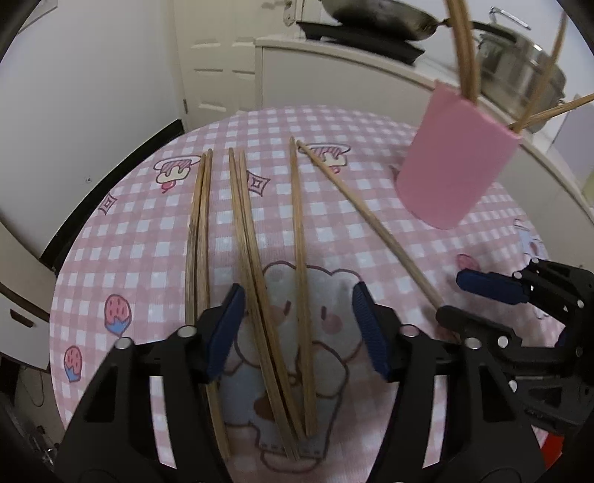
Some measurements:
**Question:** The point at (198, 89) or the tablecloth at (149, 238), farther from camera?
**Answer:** That would be the point at (198, 89).

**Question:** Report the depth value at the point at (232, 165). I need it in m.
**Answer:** That's 0.200 meters.

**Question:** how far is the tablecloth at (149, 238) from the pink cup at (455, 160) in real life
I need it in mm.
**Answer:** ~234 millimeters

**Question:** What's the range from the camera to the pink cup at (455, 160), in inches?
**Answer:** Close to 5.1 inches.

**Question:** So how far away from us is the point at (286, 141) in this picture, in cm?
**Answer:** Looks like 23.1 centimeters.

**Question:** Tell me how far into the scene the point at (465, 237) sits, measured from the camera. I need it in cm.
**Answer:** The depth is 17.5 centimeters.

